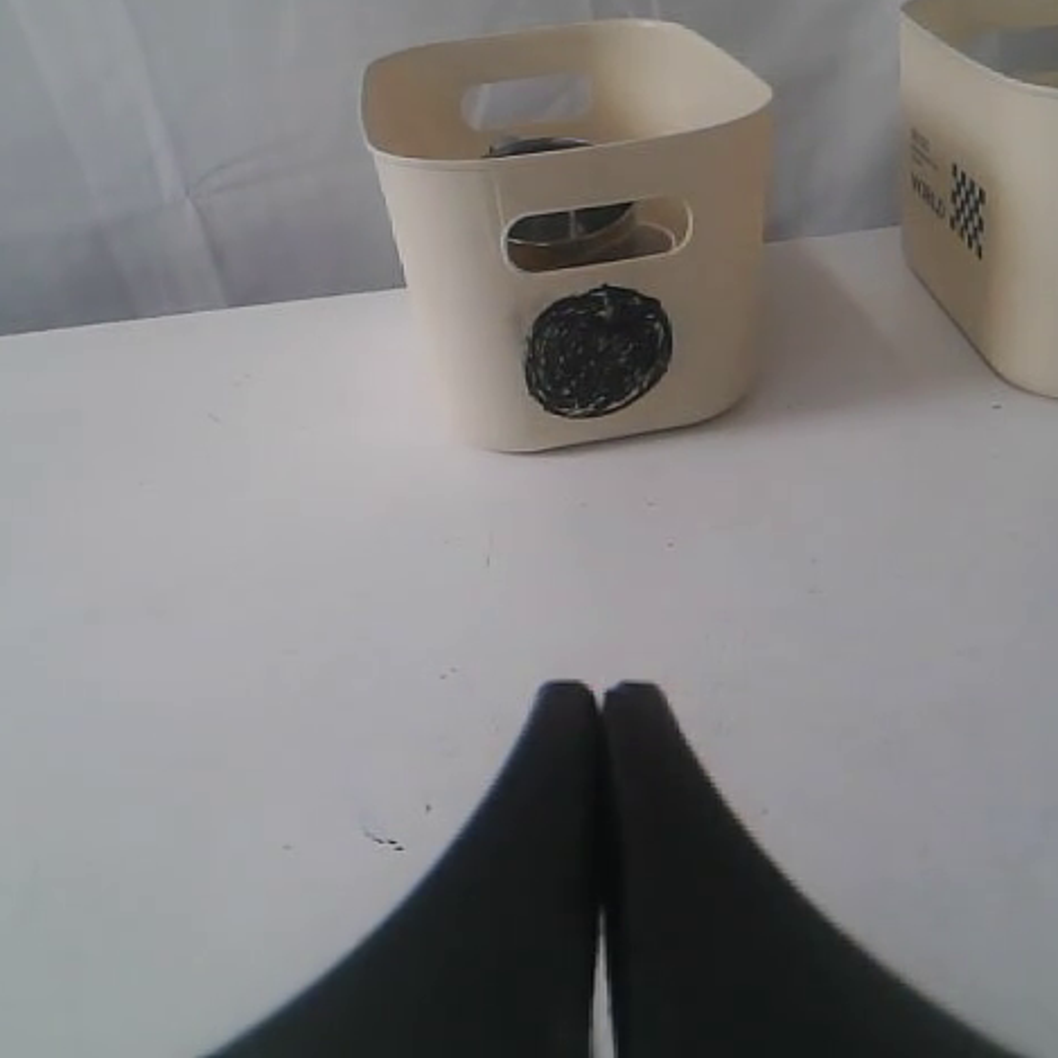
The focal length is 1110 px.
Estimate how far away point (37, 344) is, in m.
0.693
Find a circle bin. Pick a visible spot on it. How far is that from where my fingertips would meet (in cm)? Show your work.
Where the fingertips would meet: at (600, 762), depth ≈ 12.0 cm
Circle bin: at (576, 346), depth ≈ 48.7 cm
Forward = object depth - fingertip depth = 48.7 - 12.0 = 36.7 cm
Right of the fingertips ≈ -0.5 cm
Down from the fingertips ≈ -8.5 cm
Straight-line distance = sqrt(forward^2 + right^2 + down^2) = sqrt(36.7^2 + (-0.5)^2 + (-8.5)^2) = 37.7 cm
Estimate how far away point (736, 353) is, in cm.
52.0
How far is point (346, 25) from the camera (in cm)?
70.0
